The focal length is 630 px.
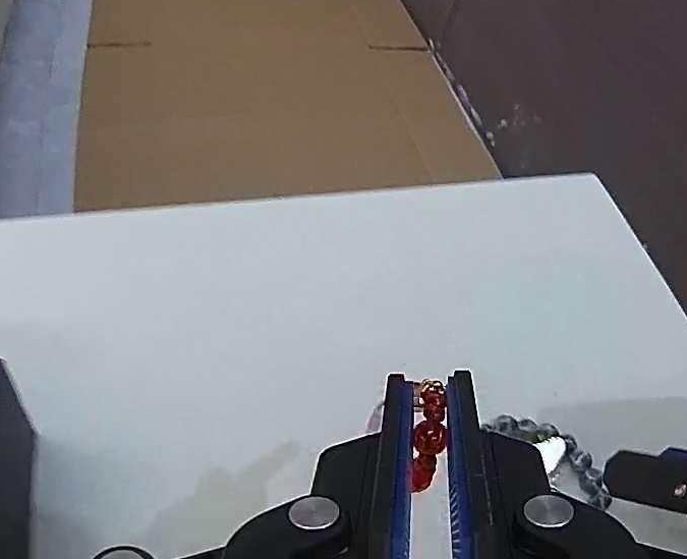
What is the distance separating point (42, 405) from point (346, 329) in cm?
13.1

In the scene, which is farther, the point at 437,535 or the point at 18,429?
the point at 437,535

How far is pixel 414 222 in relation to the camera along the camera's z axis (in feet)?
1.021

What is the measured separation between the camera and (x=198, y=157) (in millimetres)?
920

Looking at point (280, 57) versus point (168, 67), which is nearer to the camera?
point (168, 67)

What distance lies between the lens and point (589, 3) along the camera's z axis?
79.4 cm

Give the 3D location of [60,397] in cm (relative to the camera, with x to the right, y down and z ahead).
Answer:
(-10.9, 4.6, 21.9)

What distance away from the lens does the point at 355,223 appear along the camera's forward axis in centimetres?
30.3

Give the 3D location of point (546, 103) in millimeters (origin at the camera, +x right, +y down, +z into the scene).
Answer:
(315, -276, 920)

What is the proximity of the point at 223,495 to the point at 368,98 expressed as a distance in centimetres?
97.1

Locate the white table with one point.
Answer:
[177,314]

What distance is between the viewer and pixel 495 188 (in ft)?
1.113

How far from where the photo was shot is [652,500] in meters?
0.188

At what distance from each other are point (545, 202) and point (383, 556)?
299mm

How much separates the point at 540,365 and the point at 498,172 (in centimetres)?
82.4

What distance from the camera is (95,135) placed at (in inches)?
35.31

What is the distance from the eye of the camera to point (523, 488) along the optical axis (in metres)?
0.086

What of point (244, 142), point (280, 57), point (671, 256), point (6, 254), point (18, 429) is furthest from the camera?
point (280, 57)
